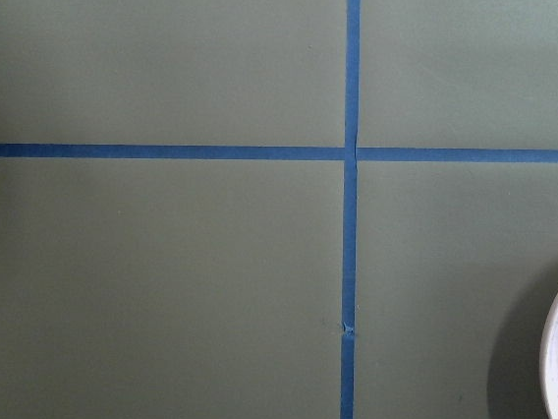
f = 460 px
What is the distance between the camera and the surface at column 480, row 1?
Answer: About 34.6 cm
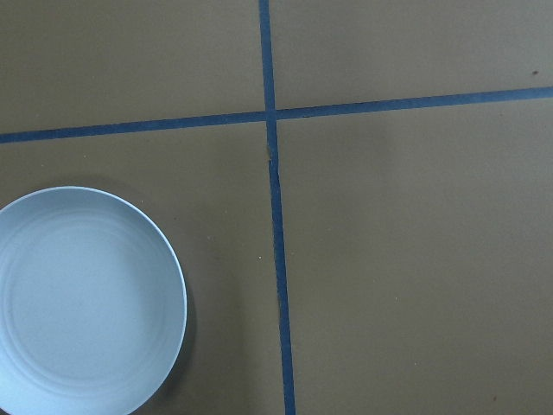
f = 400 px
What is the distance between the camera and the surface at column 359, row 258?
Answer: About 39.8 cm
